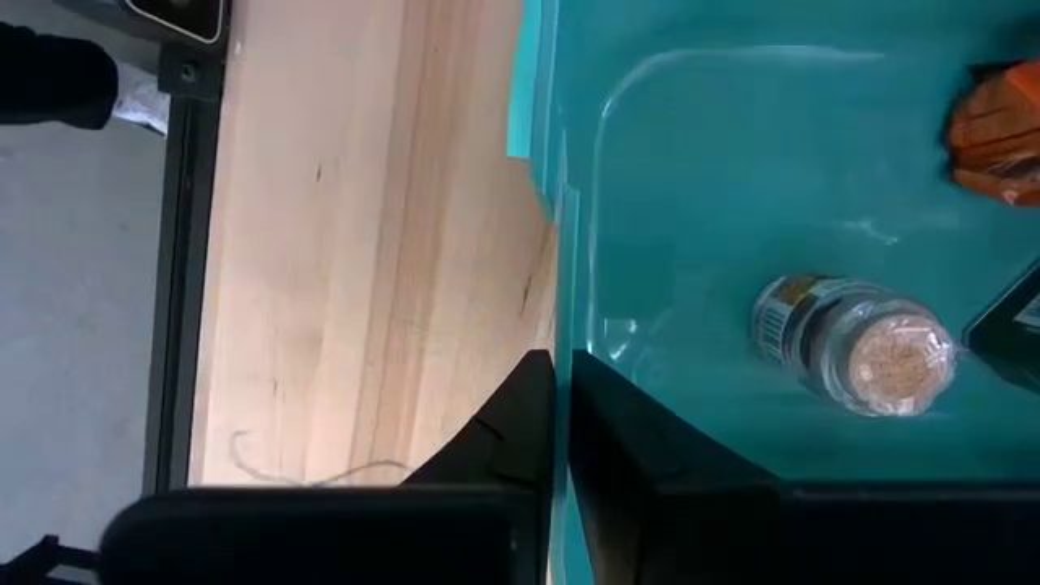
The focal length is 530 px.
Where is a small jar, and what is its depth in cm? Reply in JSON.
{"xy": [853, 345], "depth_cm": 15.4}
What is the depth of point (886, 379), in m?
0.15
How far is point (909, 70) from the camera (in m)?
0.19
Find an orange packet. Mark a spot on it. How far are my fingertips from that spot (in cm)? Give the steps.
Where the fingertips would meet: pixel (569, 380), depth ≈ 10.9 cm
Orange packet: pixel (1000, 114), depth ≈ 17.3 cm
Ahead = object depth - fingertip depth = 17.3 - 10.9 = 6.4 cm
Right of the fingertips ≈ 14.8 cm
Down from the fingertips ≈ -7.6 cm
Total distance = sqrt(ahead^2 + right^2 + down^2) = sqrt(6.4^2 + 14.8^2 + (-7.6)^2) = 17.8 cm
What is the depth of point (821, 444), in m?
0.21
